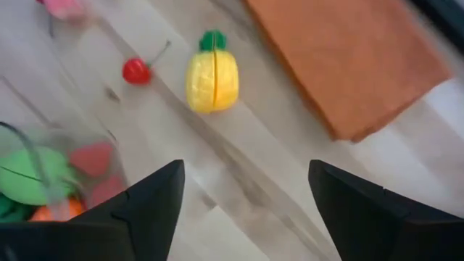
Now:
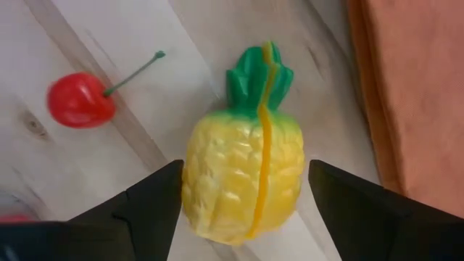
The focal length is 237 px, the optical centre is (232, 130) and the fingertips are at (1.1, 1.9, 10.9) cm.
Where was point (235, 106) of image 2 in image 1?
[204, 51]
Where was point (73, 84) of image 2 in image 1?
[134, 62]
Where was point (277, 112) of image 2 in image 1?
[224, 47]
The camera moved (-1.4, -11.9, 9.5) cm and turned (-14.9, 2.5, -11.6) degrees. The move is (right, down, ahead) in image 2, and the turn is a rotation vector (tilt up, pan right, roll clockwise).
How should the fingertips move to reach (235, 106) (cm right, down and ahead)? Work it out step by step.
Same point in image 1: (204, 51)
Lens distortion: small
With the camera's turn undone = (204, 51) rotated by (14.9, -2.5, 11.6) degrees = (215, -32)
Disparity in y = -32 - 106 = -138 px
Pixels from centre = -32 - 130 = -162 px
Depth = (focal length × move down - pixels from centre × move ahead) / disparity = (237 × (-11.9) - (-162) × 9.5) / (-138) = (-2820.3 - (-1539)) / (-138) = -1281.3 / (-138) = 9.3 cm
Right of the camera = (x - centre x) × depth / focal length = (235 - 232) × 9.3 / 237 = 0.1 cm
Down from the camera = (y - centre y) × depth / focal length = (106 - 130) × 9.3 / 237 = -0.9 cm
From the fingertips = (right, down, depth) - fingertips = (0.1, -0.9, 9.3) - (1.1, 1.9, 10.9) = (-1.0, -2.8, -1.6) cm
Is that point where the fingertips would close? no
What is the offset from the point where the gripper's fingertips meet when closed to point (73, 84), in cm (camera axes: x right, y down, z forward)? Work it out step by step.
Same point in image 1: (134, 62)
Lens distortion: small
With the camera's turn undone = (134, 62) rotated by (14.9, -2.5, 11.6) degrees = (133, -37)
Disparity in y = -37 - 84 = -121 px
Pixels from centre = -37 - 130 = -167 px
Depth = (focal length × move down - pixels from centre × move ahead) / disparity = (237 × (-11.9) - (-167) × 9.5) / (-121) = (-2820.3 - (-1586.5)) / (-121) = -1233.8 / (-121) = 10.2 cm
Right of the camera = (x - centre x) × depth / focal length = (73 - 232) × 10.2 / 237 = -6.8 cm
Down from the camera = (y - centre y) × depth / focal length = (84 - 130) × 10.2 / 237 = -2.0 cm
From the fingertips = (right, down, depth) - fingertips = (-6.8, -2.0, 10.2) - (1.1, 1.9, 10.9) = (-7.9, -3.9, -0.7) cm
Is that point where the fingertips would close? no
